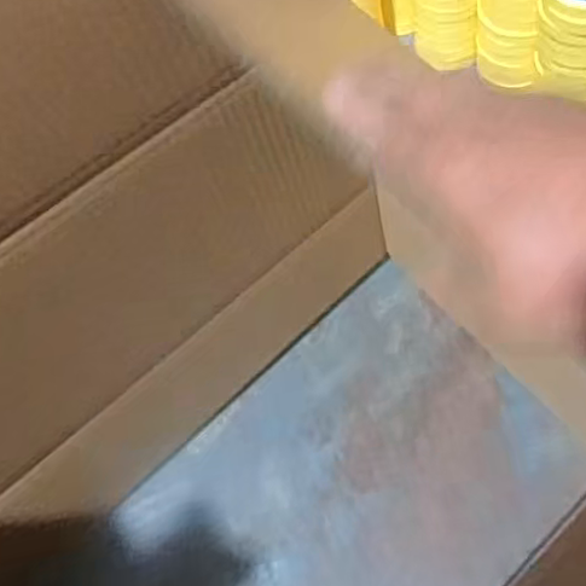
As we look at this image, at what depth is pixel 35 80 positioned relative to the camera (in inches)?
14.84

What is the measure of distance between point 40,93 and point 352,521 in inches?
21.54

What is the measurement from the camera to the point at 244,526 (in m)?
0.806

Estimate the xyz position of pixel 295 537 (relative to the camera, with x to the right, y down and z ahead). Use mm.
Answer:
(8, 226, 796)

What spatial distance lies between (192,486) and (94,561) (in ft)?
0.351

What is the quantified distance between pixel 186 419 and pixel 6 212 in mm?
445

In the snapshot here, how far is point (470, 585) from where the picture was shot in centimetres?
74.8

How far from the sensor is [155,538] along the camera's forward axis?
820mm

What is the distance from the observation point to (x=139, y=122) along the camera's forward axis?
17.38 inches

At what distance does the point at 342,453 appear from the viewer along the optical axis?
0.817 meters

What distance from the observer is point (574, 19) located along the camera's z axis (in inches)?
29.31

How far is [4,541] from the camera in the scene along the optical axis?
82.3cm

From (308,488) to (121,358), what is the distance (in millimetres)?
241

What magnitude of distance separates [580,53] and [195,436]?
576mm

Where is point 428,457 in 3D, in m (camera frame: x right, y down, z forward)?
(0.139, 0.160, 0.797)

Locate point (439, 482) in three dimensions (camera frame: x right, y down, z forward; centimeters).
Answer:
(14.8, 18.1, 78.7)

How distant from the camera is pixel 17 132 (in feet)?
1.310
